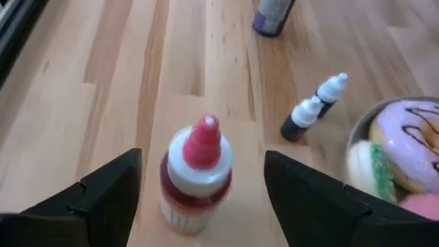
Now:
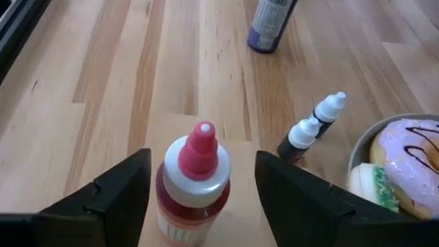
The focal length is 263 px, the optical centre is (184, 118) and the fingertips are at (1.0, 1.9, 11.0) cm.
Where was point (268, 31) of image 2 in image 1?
[274, 14]
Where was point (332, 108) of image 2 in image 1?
[334, 89]
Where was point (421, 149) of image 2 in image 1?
[418, 128]
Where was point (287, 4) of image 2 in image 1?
out of view
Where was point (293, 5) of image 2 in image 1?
out of view
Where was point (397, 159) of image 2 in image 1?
[394, 138]
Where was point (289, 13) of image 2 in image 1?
out of view
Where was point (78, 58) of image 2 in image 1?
[88, 39]
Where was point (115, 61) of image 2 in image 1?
[123, 42]
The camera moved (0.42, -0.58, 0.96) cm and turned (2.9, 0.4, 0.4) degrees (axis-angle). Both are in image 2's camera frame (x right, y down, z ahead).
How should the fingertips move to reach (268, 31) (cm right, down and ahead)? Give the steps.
In image 1: (274, 14)
Lens distortion: small
With the camera's turn undone = (274, 14) rotated by (-2.9, -0.4, -0.4) degrees = (270, 29)
Parallax in x = 270 - 268 = 2 px, too small to triangulate
Estimated depth: about 26.4 cm
Right of the camera = (x - centre x) * depth / focal length = (268 - 184) * 26.4 / 263 = 8.4 cm
Down from the camera = (y - centre y) * depth / focal length = (31 - 118) * 26.4 / 263 = -8.7 cm
From the fingertips = (right, down, depth) - fingertips = (8.4, -8.7, 26.4) - (1.0, 1.9, 11.0) = (7.4, -10.6, 15.4) cm
Between the fingers? no
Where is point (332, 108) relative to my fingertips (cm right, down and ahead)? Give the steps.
In image 1: (334, 89)
Lens distortion: small
With the camera's turn undone = (334, 89) rotated by (-2.9, -0.4, -0.4) degrees = (331, 101)
Parallax in y = 101 - 108 = -7 px, too small to triangulate
Estimated depth: about 19.8 cm
Right of the camera = (x - centre x) * depth / focal length = (332 - 184) * 19.8 / 263 = 11.1 cm
Down from the camera = (y - centre y) * depth / focal length = (108 - 118) * 19.8 / 263 = -0.8 cm
From the fingertips = (right, down, depth) - fingertips = (11.1, -0.8, 19.8) - (1.0, 1.9, 11.0) = (10.1, -2.7, 8.8) cm
Between the fingers? no
